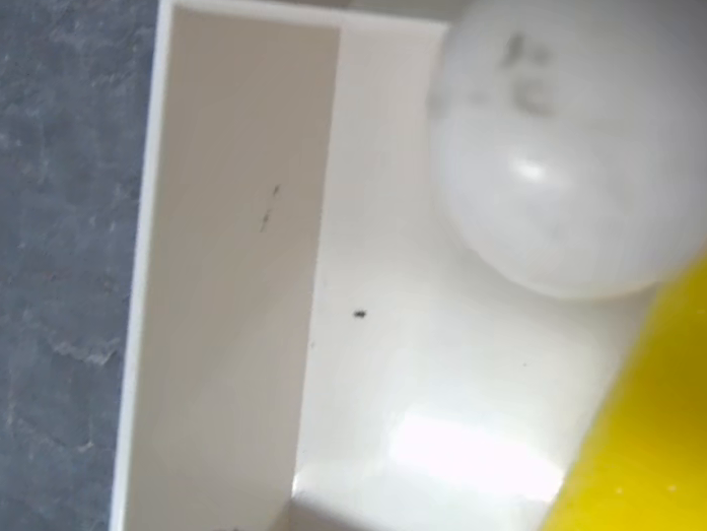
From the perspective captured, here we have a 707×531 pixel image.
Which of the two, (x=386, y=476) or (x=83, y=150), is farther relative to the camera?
(x=83, y=150)

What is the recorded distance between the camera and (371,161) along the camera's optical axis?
17.9 cm

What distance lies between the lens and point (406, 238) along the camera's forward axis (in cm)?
17.5

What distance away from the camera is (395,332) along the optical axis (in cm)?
17.9

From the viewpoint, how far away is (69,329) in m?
0.351

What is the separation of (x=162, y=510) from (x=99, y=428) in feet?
0.641

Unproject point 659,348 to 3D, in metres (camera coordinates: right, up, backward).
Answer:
(0.059, -0.015, -0.123)

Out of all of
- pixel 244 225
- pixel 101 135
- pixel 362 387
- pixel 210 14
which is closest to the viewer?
pixel 210 14

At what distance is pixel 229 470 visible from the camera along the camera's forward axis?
177 mm

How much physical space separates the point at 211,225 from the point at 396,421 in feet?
0.215

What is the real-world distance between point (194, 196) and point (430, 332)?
0.063 m

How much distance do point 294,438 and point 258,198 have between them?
0.065 metres

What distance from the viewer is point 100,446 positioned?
0.344 metres

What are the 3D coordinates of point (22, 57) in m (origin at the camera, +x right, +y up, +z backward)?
(-0.147, 0.093, -0.361)

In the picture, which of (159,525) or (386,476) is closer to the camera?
(159,525)

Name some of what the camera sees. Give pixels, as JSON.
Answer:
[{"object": "white ball", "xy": [591, 126]}]

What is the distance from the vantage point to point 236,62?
0.502 feet

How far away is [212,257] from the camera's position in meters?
0.158
